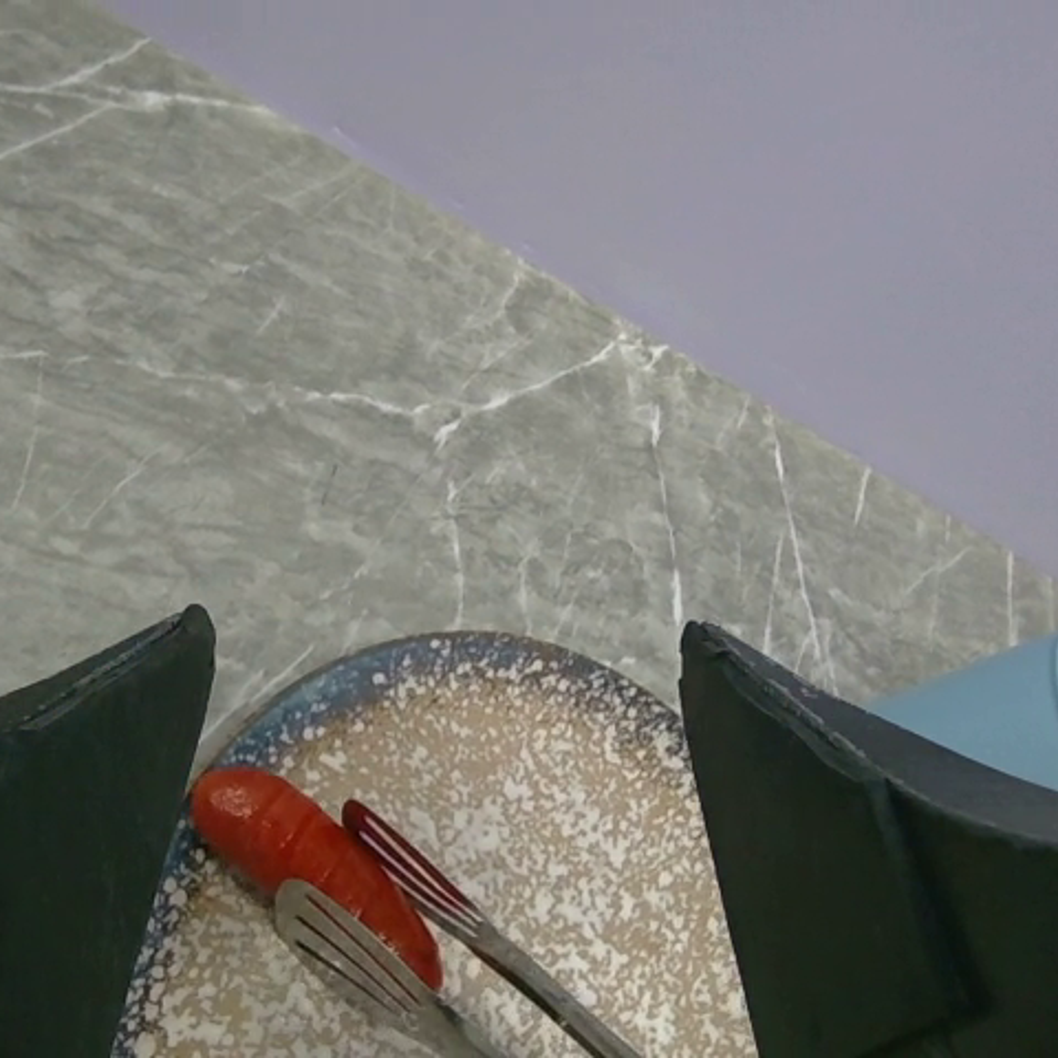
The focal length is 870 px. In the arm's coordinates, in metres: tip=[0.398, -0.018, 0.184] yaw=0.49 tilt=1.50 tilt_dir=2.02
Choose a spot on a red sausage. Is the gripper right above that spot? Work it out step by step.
Red sausage: pixel (252, 816)
Where the gripper would land: (231, 821)
Offset right in the picture ≈ 0.005 m
Offset up in the picture ≈ 0.002 m
Picture right, in the arm's axes = (cos(yaw), sin(yaw)) = (cos(0.49), sin(0.49)) = (0.882, 0.471)
Picture up, in the arm's axes = (-sin(yaw), cos(yaw)) = (-0.471, 0.882)
Move = offset right × picture right + offset up × picture up = 0.005 × (0.882, 0.471) + 0.002 × (-0.471, 0.882) = (0.003, 0.004) m
Target = tip + move = (0.398, -0.018) + (0.003, 0.004) = (0.401, -0.014) m
Distance to move = √(0.003² + 0.004²) = 0.005 m
Lined up (within 0.02 m)? 0.005 < 0.02, so yes
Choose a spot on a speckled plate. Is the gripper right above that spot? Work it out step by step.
Speckled plate: pixel (512, 754)
Where the gripper would land: (231, 821)
Offset right in the picture ≈ 0.110 m
Offset up in the picture ≈ 0.050 m
Picture right, in the arm's axes = (cos(yaw), sin(yaw)) = (cos(0.49), sin(0.49)) = (0.882, 0.471)
Picture up, in the arm's axes = (-sin(yaw), cos(yaw)) = (-0.471, 0.882)
Move = offset right × picture right + offset up × picture up = 0.110 × (0.882, 0.471) + 0.050 × (-0.471, 0.882) = (0.073, 0.096) m
Target = tip + move = (0.398, -0.018) + (0.073, 0.096) = (0.471, 0.078) m
Distance to move = √(0.073² + 0.096²) = 0.121 m
Lined up (within 0.02 m)? 0.121 ≥ 0.02, so no
